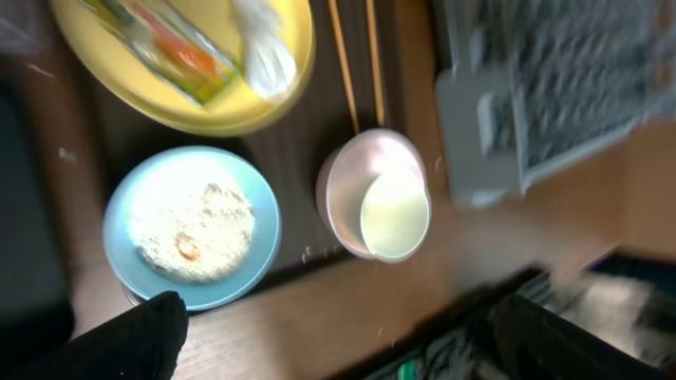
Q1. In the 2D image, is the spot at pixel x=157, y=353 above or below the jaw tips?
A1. The spot at pixel x=157, y=353 appears below the jaw tips in the 2D image.

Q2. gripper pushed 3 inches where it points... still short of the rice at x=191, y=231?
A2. yes

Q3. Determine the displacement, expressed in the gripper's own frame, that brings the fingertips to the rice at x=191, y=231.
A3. Shift 4.8 inches left, 3.2 inches down and 6.5 inches forward.

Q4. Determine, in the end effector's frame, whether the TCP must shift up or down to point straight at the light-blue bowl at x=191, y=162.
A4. Move the gripper down.

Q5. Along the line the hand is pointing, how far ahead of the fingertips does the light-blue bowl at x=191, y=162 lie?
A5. I'd say 6.8 inches.

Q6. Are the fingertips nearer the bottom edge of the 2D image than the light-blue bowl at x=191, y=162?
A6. Yes.

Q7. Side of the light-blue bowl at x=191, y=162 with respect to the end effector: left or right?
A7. Left.

